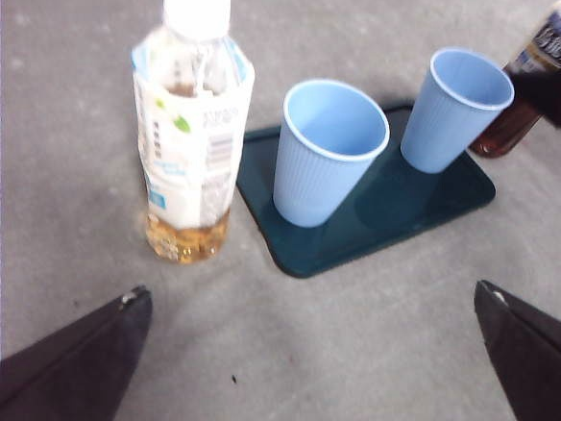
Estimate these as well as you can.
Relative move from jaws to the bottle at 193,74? 6.2 centimeters left, 4.9 centimeters up and 12.2 centimeters forward.
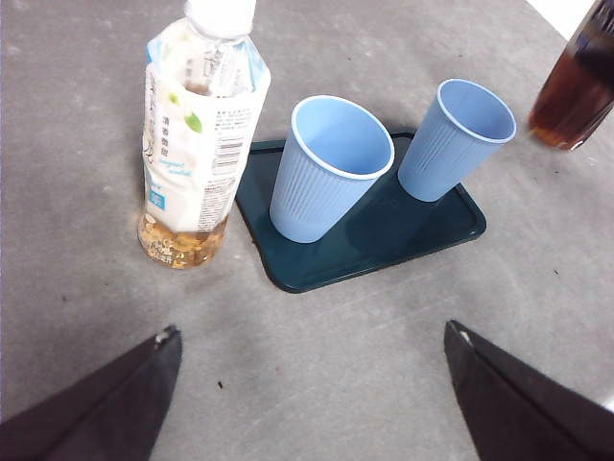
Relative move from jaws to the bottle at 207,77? 5.3 centimeters left, 6.7 centimeters up and 12.1 centimeters forward.
